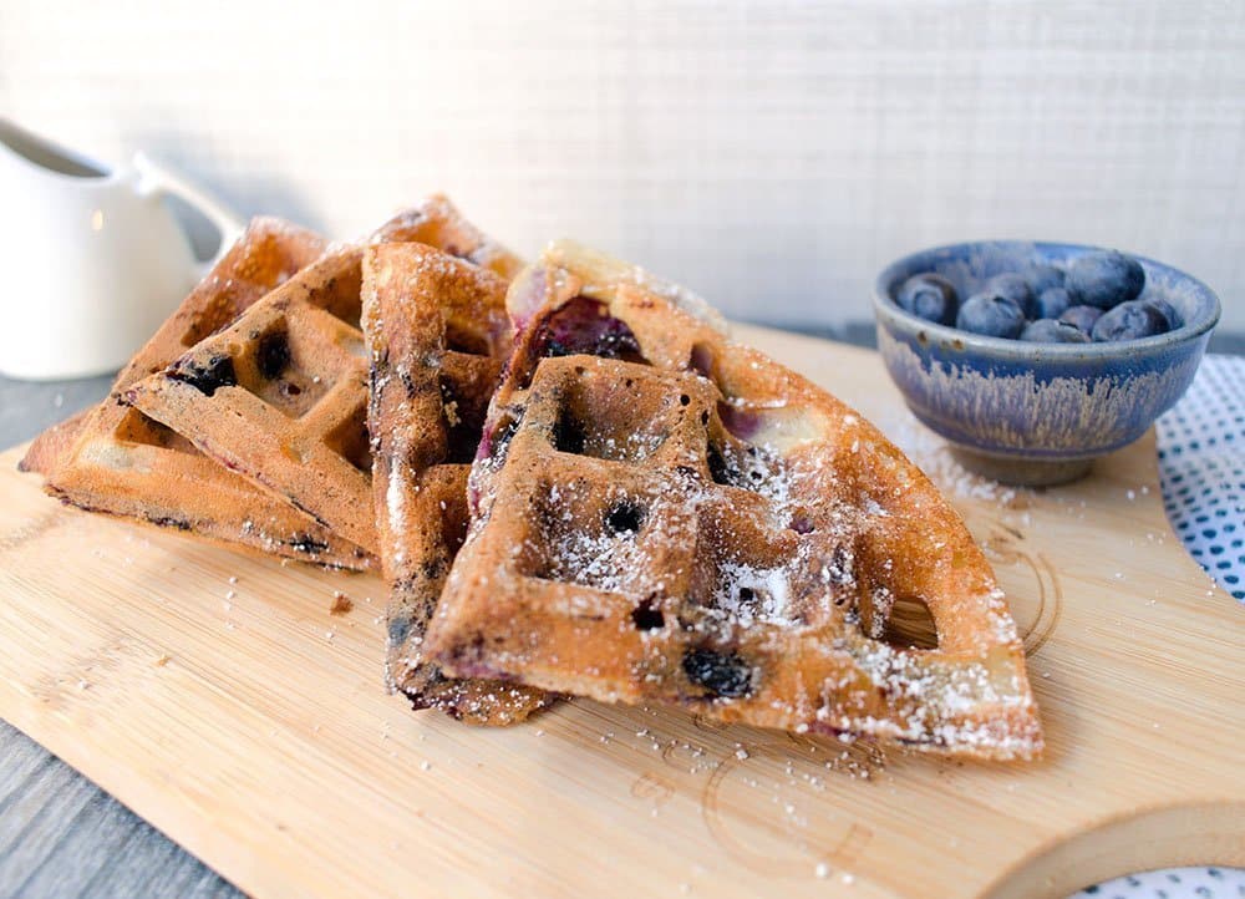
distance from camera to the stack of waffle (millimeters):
254
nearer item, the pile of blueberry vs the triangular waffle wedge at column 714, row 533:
triangular waffle wedge
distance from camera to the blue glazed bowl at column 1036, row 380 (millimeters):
299
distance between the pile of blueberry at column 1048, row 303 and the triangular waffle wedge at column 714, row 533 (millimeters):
115
